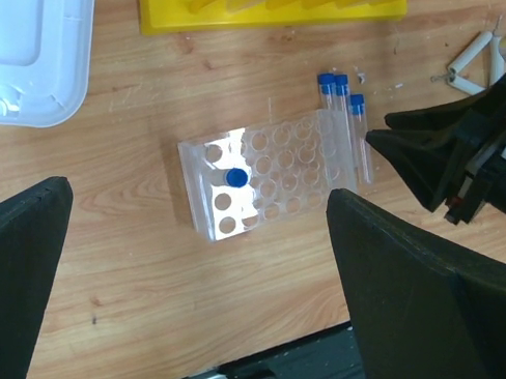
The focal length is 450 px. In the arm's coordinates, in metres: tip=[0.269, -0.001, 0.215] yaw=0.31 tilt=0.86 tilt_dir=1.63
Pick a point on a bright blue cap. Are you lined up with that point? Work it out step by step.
Bright blue cap: pixel (234, 176)
Going straight down, the gripper lands at: (127, 145)
Error right in the image ≈ 0.060 m
Error up in the image ≈ -0.014 m
Image right, in the arm's axes = (cos(yaw), sin(yaw)) = (cos(0.31), sin(0.31)) = (0.952, 0.305)
Image up, in the arm's axes = (-sin(yaw), cos(yaw)) = (-0.305, 0.952)
Move = error right * image right + error up * image up = 0.060 * (0.952, 0.305) + (-0.014) * (-0.305, 0.952) = (0.061, 0.005) m
Goal = tip + move = (0.269, -0.001) + (0.061, 0.005) = (0.330, 0.004) m
Distance to move = sqrt(0.061^2 + 0.005^2) = 0.061 m
Lined up (within 0.02 m)? 0.061 >= 0.02, so no
